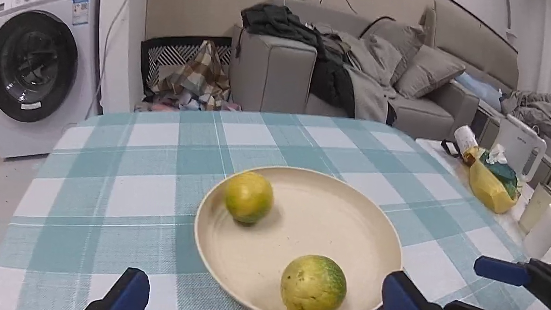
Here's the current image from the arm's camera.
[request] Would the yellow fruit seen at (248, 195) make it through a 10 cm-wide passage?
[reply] Yes
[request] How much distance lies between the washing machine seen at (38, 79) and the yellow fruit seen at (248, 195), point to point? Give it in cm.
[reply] Around 131.7 cm
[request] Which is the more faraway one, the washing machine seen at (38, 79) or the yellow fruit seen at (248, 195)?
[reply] The washing machine
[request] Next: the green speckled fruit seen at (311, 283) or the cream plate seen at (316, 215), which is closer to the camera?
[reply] The green speckled fruit
